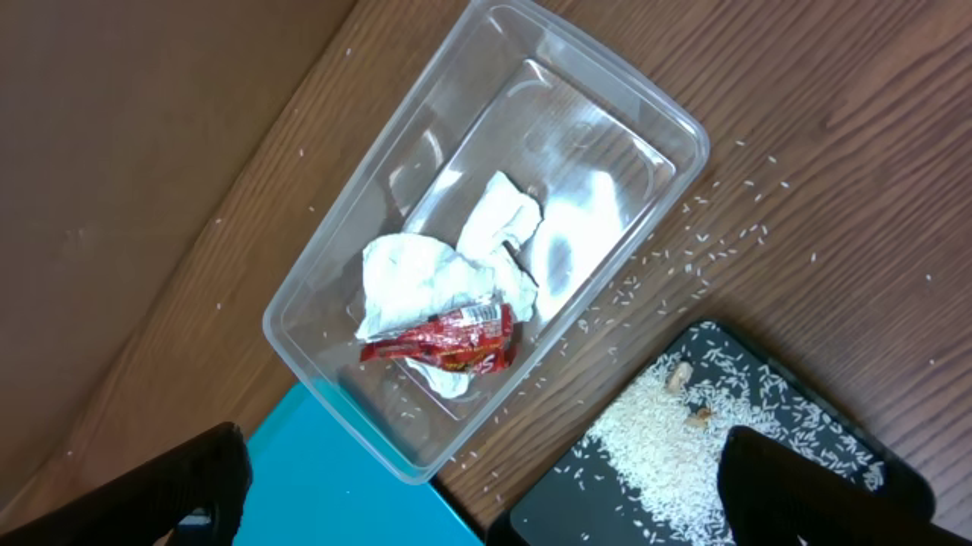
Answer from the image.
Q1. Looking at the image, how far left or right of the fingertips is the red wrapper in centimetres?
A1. 2.2 centimetres left

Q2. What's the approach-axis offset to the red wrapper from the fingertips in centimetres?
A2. 28.1 centimetres

